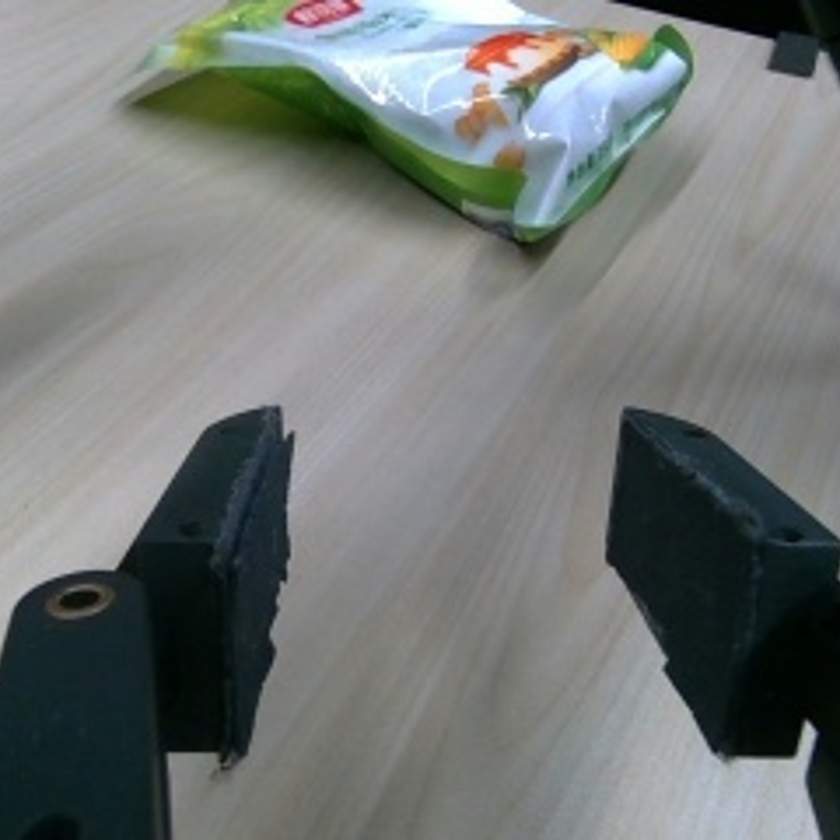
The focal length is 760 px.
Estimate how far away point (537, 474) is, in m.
0.200
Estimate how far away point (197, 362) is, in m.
0.224
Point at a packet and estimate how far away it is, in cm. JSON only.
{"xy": [505, 103], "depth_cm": 25.3}
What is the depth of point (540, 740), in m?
0.155
